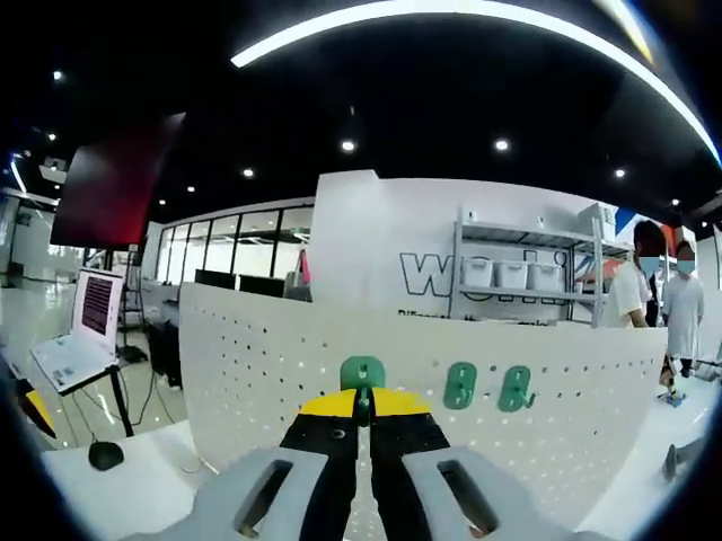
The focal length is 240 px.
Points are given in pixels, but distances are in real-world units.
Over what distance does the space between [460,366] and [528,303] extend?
262.7cm

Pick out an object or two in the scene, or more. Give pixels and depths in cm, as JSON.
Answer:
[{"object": "board", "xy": [282, 372], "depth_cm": 23.4}]

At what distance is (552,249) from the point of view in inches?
82.98

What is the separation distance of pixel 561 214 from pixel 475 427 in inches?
122.59

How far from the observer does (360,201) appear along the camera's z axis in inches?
106.14

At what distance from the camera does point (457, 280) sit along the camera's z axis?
184.6 centimetres

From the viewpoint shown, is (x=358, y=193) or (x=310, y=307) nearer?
(x=310, y=307)

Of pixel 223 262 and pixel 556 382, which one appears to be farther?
pixel 223 262

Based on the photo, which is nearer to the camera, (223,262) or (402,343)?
(402,343)

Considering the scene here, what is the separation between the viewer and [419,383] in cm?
19.0

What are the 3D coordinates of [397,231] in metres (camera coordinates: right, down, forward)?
(0.375, -0.540, 2.666)

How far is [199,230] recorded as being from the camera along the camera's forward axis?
183.90 inches

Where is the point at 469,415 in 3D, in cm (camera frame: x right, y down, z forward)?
(9.3, 12.1, 17.2)

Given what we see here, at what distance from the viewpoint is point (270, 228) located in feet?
12.820

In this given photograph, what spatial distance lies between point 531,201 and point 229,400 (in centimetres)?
312.7

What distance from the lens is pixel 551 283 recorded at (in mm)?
1612

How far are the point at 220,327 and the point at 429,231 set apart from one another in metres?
2.547

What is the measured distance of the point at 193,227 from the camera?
4.773m
